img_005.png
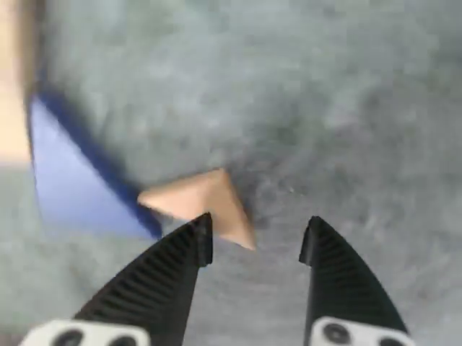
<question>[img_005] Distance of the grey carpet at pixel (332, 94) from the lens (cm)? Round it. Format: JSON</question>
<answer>{"answer_cm": 10}</answer>
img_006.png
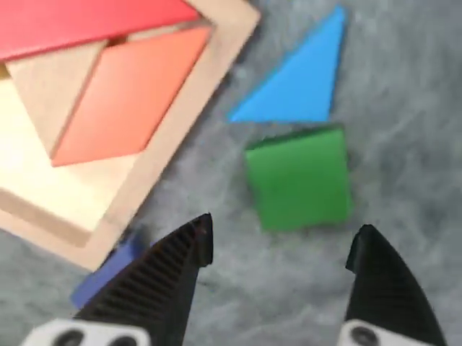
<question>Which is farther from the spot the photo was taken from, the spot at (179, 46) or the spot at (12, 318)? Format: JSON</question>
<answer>{"answer": "spot at (12, 318)"}</answer>
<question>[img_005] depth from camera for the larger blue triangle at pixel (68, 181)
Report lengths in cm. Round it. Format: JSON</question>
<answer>{"answer_cm": 12}</answer>
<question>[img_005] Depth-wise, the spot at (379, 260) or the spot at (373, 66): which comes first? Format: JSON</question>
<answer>{"answer": "spot at (373, 66)"}</answer>
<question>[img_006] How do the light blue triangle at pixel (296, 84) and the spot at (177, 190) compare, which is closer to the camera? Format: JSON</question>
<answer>{"answer": "light blue triangle at pixel (296, 84)"}</answer>
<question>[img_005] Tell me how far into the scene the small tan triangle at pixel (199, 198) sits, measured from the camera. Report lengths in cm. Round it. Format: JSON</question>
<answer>{"answer_cm": 11}</answer>
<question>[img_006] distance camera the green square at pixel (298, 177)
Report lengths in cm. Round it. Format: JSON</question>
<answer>{"answer_cm": 12}</answer>
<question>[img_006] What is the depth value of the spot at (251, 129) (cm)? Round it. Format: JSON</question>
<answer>{"answer_cm": 12}</answer>
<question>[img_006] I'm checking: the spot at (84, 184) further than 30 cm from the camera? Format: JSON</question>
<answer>{"answer": false}</answer>
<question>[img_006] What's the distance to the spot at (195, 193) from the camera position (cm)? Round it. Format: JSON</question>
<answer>{"answer_cm": 13}</answer>
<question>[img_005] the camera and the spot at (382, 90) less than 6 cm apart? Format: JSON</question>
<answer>{"answer": false}</answer>
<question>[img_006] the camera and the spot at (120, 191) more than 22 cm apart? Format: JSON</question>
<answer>{"answer": false}</answer>
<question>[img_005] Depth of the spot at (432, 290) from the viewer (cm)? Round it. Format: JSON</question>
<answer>{"answer_cm": 14}</answer>
